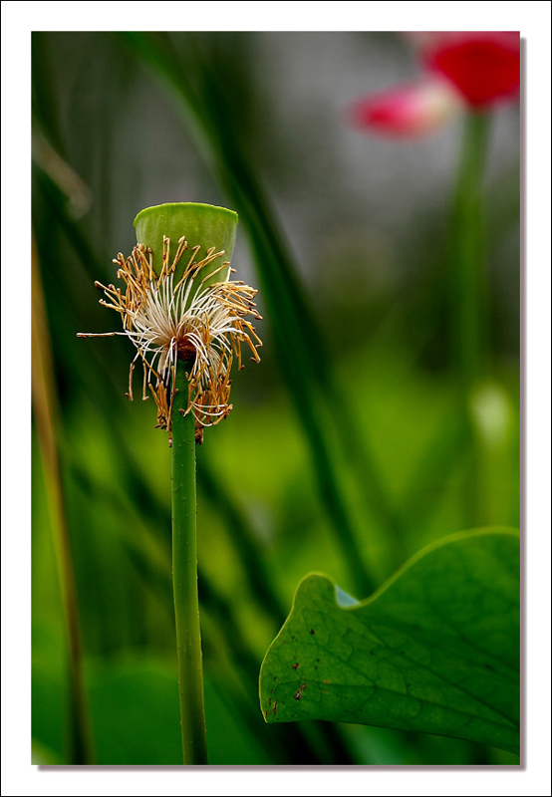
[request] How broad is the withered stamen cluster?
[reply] 62 millimeters
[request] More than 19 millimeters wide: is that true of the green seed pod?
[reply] yes
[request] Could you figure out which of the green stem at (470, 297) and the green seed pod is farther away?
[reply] the green stem
